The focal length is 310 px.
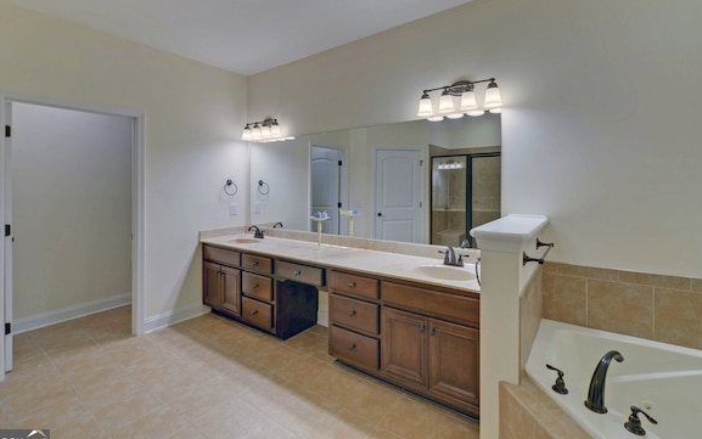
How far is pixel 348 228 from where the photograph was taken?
2.96m

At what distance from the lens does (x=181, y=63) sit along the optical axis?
3.24m

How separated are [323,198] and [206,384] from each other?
5.88 ft

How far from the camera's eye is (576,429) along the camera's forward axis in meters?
1.15

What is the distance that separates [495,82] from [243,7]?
1909 millimetres

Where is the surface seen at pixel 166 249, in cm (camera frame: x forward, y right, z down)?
(323, -184, 30)

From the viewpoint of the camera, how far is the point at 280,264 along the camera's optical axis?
8.99 feet

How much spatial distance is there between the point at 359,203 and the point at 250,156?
174 cm

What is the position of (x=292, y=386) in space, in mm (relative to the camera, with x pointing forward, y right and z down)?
(2234, -400, 1158)

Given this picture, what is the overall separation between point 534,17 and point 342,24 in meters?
1.42

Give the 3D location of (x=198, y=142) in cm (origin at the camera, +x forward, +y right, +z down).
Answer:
(341, -162, -83)

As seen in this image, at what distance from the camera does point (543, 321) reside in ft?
6.31

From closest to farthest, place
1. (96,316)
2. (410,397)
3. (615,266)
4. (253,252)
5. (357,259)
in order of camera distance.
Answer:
(615,266) → (410,397) → (357,259) → (253,252) → (96,316)

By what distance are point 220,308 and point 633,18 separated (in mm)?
3936

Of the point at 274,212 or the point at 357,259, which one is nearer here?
the point at 357,259

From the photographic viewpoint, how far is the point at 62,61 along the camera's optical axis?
2588 millimetres

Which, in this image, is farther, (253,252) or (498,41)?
(253,252)

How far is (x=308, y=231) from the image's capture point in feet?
11.0

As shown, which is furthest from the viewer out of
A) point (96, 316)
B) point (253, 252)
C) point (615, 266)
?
point (96, 316)

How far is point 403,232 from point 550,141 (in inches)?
49.4

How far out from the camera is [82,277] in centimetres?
357

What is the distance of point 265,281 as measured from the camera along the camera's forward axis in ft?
9.42

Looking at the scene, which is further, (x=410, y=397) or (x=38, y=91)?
(x=38, y=91)
